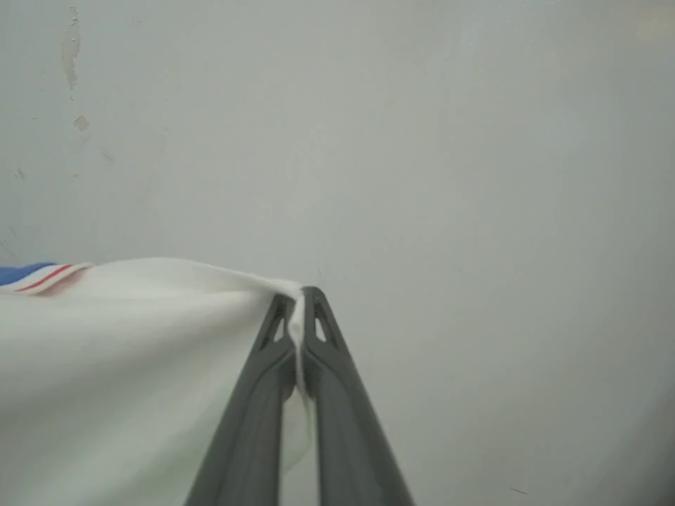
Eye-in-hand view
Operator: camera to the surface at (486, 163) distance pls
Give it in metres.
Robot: Close to 0.404 metres.
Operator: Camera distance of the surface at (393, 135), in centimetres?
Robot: The camera is 39.7 centimetres from the surface at (393, 135).
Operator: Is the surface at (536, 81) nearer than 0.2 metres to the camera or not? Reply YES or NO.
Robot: NO
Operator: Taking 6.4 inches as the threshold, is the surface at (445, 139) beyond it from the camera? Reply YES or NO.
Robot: YES
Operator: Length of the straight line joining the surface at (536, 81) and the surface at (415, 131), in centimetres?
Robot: It's about 13.7 centimetres.
